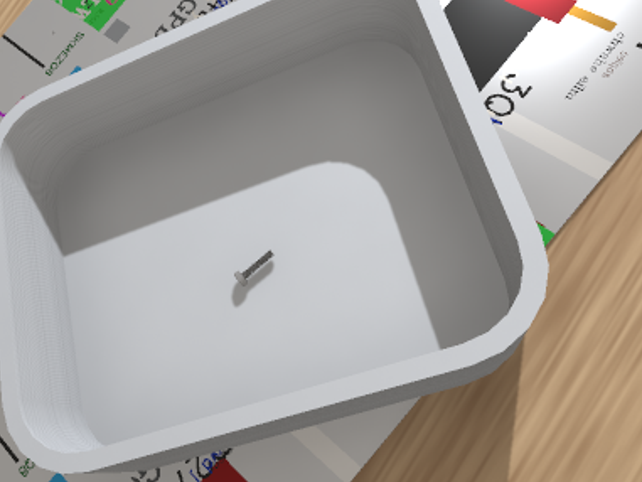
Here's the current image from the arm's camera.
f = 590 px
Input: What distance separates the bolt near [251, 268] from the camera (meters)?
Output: ~0.267 m
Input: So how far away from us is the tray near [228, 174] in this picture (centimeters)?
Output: ~29.3 cm
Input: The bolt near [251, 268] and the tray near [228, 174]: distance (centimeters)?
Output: ~5.5 cm
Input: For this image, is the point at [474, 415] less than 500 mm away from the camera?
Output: yes
